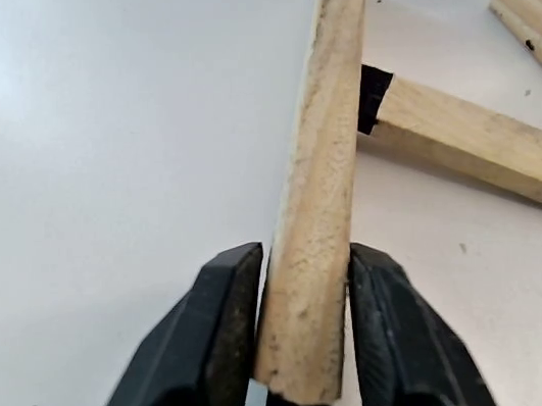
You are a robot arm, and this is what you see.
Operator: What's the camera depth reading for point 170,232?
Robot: around 0.121 m
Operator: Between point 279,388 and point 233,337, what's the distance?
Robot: around 0.017 m
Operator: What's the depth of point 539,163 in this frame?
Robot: around 0.113 m
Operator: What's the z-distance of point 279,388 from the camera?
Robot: around 0.067 m
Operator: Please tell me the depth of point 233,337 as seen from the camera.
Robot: around 0.063 m
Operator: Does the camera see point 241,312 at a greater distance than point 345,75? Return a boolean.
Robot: false
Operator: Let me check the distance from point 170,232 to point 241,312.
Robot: around 0.062 m
